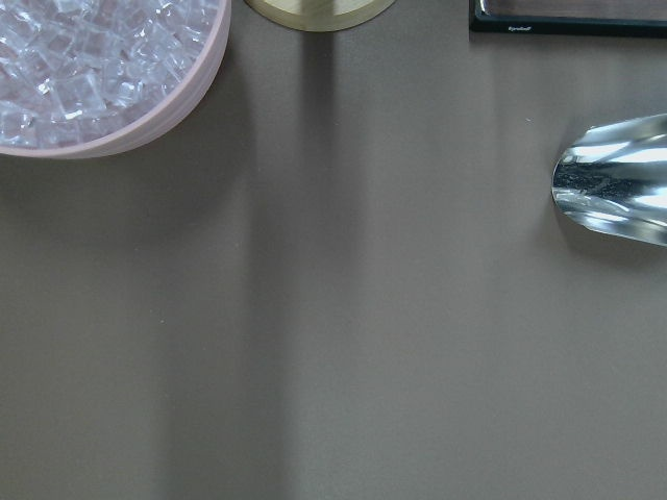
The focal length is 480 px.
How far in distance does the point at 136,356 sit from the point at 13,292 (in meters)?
0.100

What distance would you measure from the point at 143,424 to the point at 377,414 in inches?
6.48

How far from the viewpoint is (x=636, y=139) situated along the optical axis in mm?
321

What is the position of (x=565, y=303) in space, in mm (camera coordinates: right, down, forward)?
(163, 39, 341)

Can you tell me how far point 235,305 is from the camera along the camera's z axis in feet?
1.123

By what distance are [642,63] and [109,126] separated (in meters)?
0.369

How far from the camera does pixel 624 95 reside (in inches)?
13.75

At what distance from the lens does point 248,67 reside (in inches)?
13.85

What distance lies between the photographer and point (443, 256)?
34.4 cm

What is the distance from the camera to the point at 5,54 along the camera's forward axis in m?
0.299

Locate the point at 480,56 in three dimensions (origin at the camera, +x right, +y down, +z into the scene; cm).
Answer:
(10.7, -14.0, 35.1)

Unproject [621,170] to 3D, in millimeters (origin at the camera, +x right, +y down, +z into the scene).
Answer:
(193, -53, 324)

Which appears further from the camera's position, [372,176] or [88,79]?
[372,176]

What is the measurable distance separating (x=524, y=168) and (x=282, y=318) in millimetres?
204

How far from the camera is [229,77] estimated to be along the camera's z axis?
13.83 inches

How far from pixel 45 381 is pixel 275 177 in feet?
0.715

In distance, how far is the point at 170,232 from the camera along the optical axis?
0.345 metres

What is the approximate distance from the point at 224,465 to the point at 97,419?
0.095m

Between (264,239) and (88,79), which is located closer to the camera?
(88,79)

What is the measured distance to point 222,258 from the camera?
34.4 cm

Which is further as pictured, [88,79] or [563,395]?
[563,395]
